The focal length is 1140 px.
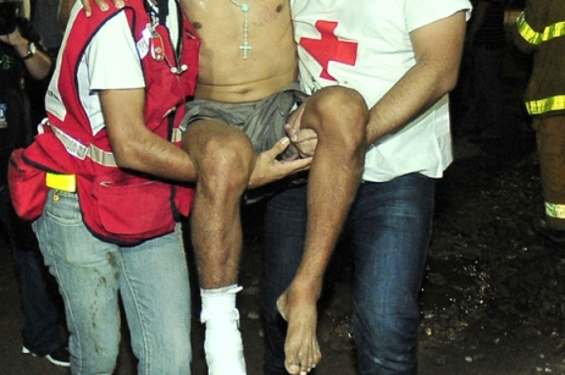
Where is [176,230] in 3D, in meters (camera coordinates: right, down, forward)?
(-0.37, 0.15, 3.92)

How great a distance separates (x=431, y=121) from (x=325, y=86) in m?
0.40

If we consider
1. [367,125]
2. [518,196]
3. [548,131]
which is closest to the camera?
[367,125]

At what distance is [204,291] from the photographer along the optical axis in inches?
151

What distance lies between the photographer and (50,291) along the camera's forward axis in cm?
557

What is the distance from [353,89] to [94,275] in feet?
3.58

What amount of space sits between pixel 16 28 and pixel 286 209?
64.8 inches

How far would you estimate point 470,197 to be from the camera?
903cm

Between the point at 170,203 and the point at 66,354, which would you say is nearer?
the point at 170,203

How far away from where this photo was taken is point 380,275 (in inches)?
156

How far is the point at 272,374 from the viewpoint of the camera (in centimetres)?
481

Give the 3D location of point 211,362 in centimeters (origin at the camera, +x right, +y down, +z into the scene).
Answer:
(-24, 59, 382)

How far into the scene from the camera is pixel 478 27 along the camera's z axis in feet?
37.1

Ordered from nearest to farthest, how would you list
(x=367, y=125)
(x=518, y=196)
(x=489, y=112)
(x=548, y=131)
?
(x=367, y=125)
(x=548, y=131)
(x=518, y=196)
(x=489, y=112)

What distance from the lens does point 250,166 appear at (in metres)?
3.77

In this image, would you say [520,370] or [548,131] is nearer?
[520,370]

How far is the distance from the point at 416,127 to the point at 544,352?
2.12 meters

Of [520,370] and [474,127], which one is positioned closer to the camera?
[520,370]

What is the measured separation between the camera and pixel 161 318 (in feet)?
12.4

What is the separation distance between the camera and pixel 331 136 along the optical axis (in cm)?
366

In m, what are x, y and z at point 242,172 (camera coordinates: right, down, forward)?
(-0.13, -0.05, 3.72)

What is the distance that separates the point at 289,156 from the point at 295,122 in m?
0.15

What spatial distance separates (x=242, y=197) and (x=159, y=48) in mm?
615
